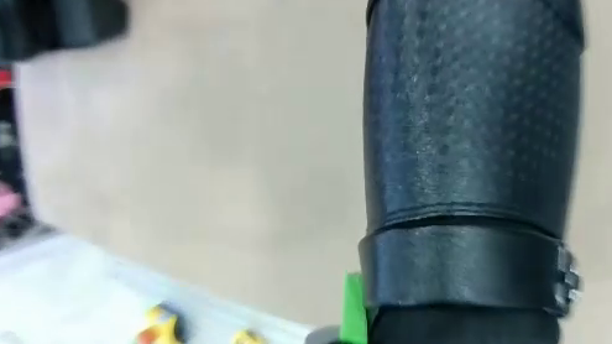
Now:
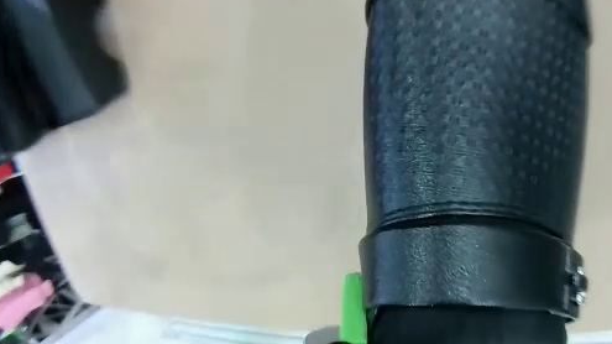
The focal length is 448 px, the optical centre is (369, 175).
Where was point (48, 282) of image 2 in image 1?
[16, 196]
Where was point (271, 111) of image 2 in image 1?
[241, 85]
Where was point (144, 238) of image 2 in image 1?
[107, 172]
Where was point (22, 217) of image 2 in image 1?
[7, 127]
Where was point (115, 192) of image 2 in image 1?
[93, 123]
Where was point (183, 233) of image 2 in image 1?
[142, 176]
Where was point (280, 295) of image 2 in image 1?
[210, 255]
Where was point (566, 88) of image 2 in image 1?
on the gripper
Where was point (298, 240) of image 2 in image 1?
[236, 208]
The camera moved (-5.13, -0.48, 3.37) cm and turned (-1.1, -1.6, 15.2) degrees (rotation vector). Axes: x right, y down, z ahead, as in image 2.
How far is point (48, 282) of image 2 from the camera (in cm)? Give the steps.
Match in image 1: (16, 196)
Lens distortion: too large to triangulate
Depth by eye ≈ 148.4 cm
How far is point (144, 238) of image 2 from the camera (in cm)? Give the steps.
Match in image 1: (107, 172)
Lens distortion: too large to triangulate
Depth by eye ≈ 63.6 cm
